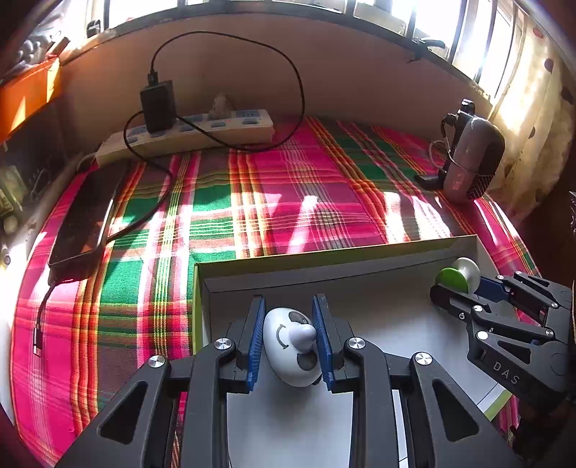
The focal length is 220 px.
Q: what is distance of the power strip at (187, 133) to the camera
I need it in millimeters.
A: 230
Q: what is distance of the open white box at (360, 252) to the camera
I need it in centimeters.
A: 13.2
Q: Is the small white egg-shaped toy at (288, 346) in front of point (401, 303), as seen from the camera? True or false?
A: True.
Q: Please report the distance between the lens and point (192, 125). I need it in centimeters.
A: 22.5
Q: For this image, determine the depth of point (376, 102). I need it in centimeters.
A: 35.4
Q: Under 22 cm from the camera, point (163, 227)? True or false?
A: True.
